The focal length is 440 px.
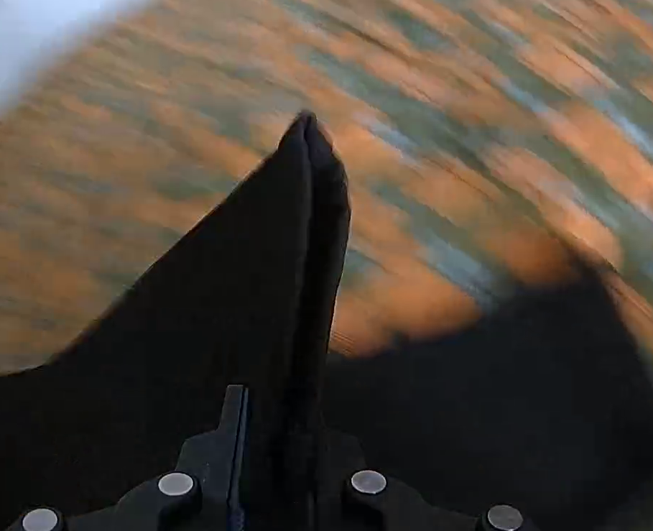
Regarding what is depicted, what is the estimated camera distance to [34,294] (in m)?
0.438

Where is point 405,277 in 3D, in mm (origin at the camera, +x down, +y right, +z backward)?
(7, 44, -245)

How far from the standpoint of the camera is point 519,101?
26.9cm

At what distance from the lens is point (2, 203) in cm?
70.1

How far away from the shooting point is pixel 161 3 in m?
0.993

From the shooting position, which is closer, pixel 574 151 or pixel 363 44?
pixel 574 151

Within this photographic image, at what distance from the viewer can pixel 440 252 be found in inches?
9.56

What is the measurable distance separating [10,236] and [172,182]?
0.391 meters

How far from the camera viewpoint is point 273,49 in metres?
0.491

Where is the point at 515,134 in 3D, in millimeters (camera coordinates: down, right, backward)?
(-84, 122, -257)

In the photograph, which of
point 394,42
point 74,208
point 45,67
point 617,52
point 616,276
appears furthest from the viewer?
point 45,67

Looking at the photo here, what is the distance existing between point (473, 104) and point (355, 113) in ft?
0.328

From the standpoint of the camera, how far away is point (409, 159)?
0.953 ft

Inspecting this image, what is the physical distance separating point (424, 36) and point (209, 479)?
0.402 meters

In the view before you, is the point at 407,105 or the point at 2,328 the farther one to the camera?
the point at 2,328

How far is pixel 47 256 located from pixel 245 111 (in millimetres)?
306

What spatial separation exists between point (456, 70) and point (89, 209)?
0.431 metres

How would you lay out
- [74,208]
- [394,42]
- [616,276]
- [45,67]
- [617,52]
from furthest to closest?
1. [45,67]
2. [74,208]
3. [394,42]
4. [617,52]
5. [616,276]

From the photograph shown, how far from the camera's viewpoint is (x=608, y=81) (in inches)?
9.74

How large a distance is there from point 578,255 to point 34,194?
0.753 metres

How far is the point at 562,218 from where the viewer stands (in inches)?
8.55

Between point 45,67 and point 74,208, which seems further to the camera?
point 45,67

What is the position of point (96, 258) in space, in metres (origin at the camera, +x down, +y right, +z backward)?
(-0.009, -0.235, -0.410)
